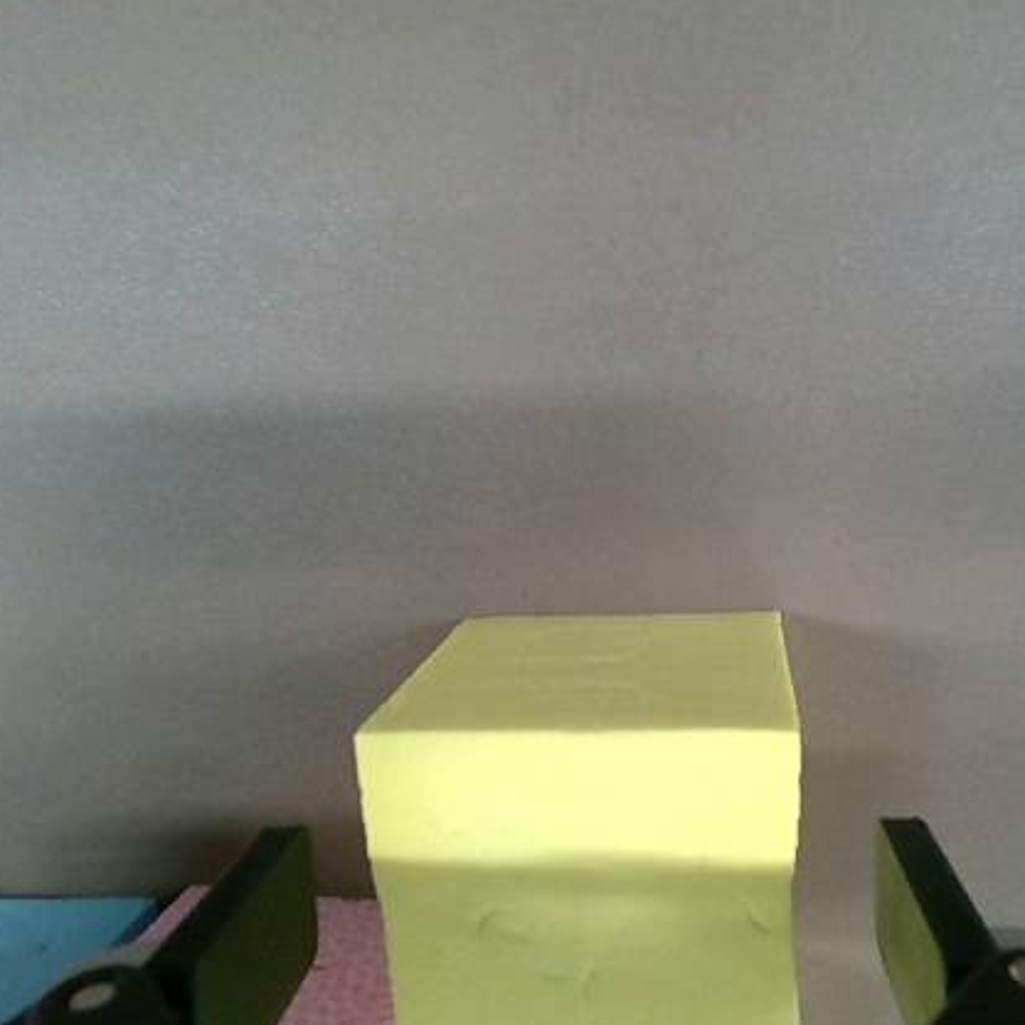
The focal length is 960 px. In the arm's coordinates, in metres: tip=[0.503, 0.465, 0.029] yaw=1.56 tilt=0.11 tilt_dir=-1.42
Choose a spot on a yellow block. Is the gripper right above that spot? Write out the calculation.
Yellow block: at (587, 834)
Spot straight below the gripper: (595, 838)
Error right in the image ~ 0.004 m
Error up in the image ~ 0.018 m
Image right, in the arm's axes = (cos(yaw), sin(yaw)) = (cos(1.56), sin(1.56)) = (0.011, 1.000)
Image up, in the arm's axes = (-sin(yaw), cos(yaw)) = (-1.000, 0.011)
Move = error right * image right + error up * image up = 0.004 * (0.011, 1.000) + 0.018 * (-1.000, 0.011) = (-0.018, 0.004) m
Target = tip + move = (0.503, 0.465) + (-0.018, 0.004) = (0.485, 0.469) m
Length of the move = sqrt((-0.018)**2 + 0.004**2) = 0.018 m
Lined up (within 0.02 m)? 0.018 < 0.02, so yes
